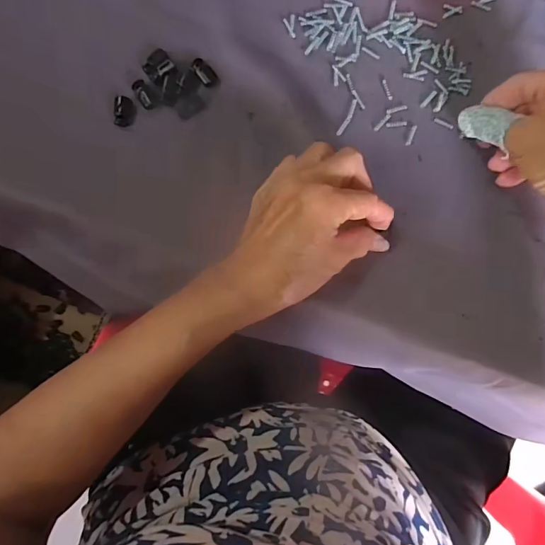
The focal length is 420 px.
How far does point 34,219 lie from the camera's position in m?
0.32

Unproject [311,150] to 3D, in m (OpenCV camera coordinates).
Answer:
(0.027, -0.085, 0.296)

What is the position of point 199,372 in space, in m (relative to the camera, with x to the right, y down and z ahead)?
(-0.082, 0.112, 0.471)

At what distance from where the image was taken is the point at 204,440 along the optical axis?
349 mm

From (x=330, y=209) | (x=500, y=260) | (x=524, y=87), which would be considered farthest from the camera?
(x=500, y=260)

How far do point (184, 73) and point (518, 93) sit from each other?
24.1 centimetres

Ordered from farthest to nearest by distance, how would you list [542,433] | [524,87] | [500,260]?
[542,433]
[500,260]
[524,87]

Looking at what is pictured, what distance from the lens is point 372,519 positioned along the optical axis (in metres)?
0.30

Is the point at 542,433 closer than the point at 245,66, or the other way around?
the point at 245,66

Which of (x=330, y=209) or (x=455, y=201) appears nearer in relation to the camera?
(x=330, y=209)

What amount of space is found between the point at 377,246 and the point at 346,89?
12.5 centimetres

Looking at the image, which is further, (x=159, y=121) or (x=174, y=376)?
(x=159, y=121)

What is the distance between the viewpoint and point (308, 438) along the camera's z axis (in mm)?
347

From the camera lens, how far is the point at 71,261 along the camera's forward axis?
33.6 cm

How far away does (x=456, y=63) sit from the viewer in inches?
13.23

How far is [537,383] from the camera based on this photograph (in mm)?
332

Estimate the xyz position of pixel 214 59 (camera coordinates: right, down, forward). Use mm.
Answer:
(-44, -160, 319)

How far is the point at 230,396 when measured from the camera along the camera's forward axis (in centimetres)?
48.1

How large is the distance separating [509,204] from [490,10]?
15.9 cm

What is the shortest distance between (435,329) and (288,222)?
0.523 ft

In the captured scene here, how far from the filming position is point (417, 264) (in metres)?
0.33

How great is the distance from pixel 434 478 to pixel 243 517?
24.0cm

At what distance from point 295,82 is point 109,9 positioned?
0.15 metres
